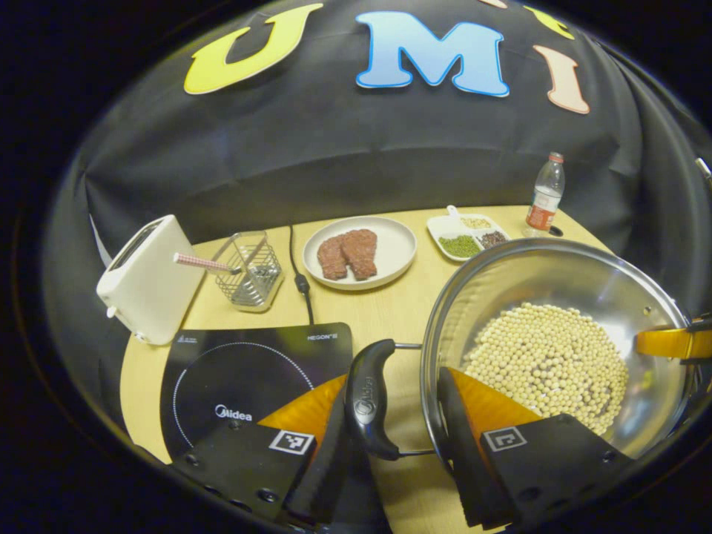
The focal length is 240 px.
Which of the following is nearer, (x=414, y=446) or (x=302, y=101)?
(x=414, y=446)

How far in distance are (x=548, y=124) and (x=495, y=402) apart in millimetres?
758

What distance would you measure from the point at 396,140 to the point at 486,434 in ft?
1.849

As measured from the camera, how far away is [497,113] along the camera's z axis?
1.258ft

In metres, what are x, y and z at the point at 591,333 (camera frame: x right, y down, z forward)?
(0.245, 0.081, 0.146)

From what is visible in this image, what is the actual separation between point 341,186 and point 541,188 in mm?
457

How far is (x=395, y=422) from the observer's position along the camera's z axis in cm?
20.4

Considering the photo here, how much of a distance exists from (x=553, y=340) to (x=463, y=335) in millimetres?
104

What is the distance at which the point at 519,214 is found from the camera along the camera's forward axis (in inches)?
20.73

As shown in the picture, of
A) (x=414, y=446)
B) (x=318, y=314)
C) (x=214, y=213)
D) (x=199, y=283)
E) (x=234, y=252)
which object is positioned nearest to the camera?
(x=414, y=446)

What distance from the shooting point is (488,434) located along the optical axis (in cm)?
5.4

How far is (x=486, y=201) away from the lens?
1.842ft

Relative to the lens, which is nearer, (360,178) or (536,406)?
(536,406)

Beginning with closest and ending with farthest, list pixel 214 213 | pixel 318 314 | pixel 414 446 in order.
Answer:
pixel 414 446, pixel 318 314, pixel 214 213

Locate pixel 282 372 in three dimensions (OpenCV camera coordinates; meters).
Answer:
(-0.085, 0.128, 0.226)

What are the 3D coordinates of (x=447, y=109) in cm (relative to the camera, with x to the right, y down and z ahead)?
(18.6, -41.2, 39.5)

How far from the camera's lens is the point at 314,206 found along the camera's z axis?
1.863ft

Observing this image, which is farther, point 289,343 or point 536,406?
point 289,343

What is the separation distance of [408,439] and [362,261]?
0.329 meters

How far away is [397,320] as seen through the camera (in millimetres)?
329

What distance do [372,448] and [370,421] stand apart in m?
0.016

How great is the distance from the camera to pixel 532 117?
1.212 ft

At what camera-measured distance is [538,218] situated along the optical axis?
0.391m
